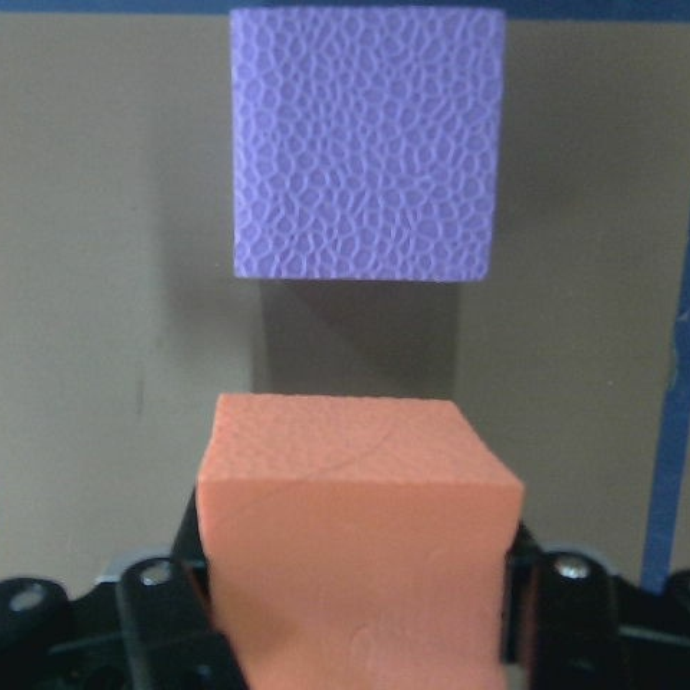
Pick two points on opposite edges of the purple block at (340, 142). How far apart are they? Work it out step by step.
Actual size: about 5.7 cm
Edge pixels: (234, 141), (498, 145)
Size in the image = sqrt((498 - 234)^2 + (145 - 141)^2) = 264 px
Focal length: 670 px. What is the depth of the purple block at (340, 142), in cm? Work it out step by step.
Distance = focal length * actual size / size in the image = 670 * 5.7 / 264 = 14.5 cm
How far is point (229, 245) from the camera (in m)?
0.21
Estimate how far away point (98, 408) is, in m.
0.23
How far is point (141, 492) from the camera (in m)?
0.23
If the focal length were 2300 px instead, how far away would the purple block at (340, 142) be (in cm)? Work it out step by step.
Distance = focal length * actual size / size in the image = 2300 * 5.7 / 264 = 49.7 cm
